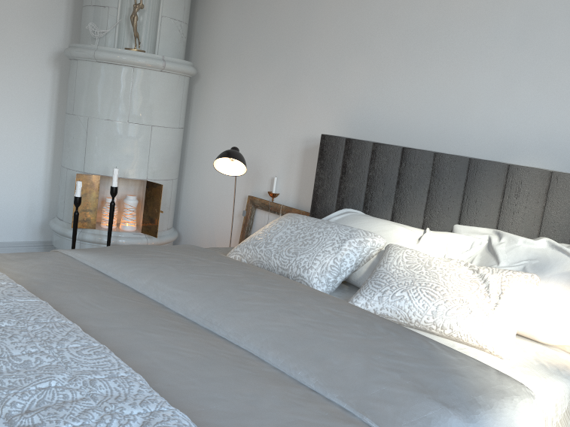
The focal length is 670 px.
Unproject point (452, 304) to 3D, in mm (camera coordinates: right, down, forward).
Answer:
(489, 267, 1942)

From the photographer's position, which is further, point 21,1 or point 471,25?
point 21,1

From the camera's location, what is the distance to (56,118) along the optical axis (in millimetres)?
4260

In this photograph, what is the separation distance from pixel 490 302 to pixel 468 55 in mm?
1263

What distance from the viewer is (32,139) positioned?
4188 millimetres

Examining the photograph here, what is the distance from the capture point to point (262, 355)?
1.55 metres

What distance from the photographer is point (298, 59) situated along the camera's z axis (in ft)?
11.7

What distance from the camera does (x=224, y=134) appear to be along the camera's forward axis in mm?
4060

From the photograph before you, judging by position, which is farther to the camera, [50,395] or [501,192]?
[501,192]

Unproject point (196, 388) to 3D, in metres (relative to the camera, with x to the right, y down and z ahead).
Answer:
(-0.18, 0.35, 1.33)

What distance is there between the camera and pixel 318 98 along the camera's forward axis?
3.46 m

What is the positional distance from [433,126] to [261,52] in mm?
1289

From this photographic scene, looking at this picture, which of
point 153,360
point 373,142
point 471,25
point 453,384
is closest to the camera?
point 153,360

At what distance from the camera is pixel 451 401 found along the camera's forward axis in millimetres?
1456

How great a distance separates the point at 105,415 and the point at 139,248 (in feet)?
4.36

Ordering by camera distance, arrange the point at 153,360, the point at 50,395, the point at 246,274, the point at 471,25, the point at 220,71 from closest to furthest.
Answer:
the point at 50,395 < the point at 153,360 < the point at 246,274 < the point at 471,25 < the point at 220,71

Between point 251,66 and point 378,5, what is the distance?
3.15ft

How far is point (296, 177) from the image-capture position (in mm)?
3582

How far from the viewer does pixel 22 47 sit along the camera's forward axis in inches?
159

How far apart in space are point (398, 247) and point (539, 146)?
0.78m

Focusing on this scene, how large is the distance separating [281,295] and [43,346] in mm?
730

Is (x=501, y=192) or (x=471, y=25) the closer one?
(x=501, y=192)

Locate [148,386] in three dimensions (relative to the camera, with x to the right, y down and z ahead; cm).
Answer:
(-25, 32, 123)
